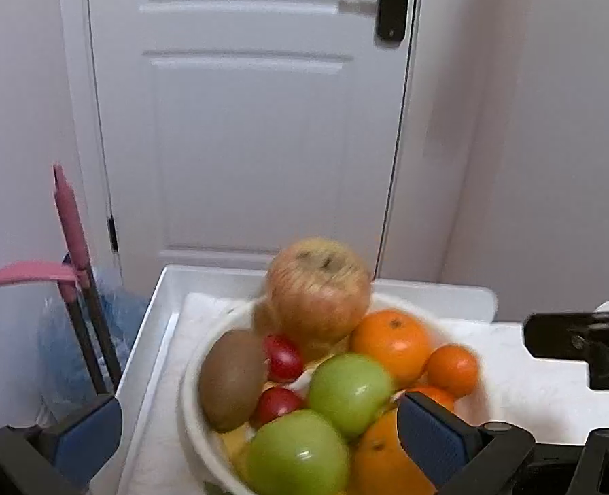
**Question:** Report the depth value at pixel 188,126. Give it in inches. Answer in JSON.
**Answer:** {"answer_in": 47.6}

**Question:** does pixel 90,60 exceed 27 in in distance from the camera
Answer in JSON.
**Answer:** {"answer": true}

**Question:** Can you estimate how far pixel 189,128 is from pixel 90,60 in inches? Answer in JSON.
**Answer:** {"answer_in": 11.9}

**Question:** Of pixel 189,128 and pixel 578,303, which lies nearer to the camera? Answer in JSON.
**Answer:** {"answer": "pixel 578,303"}

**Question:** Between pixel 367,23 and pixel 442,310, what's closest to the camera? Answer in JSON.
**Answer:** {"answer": "pixel 442,310"}

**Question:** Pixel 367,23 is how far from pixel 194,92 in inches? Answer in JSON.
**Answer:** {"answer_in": 17.2}

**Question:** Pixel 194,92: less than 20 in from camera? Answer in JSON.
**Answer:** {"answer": false}

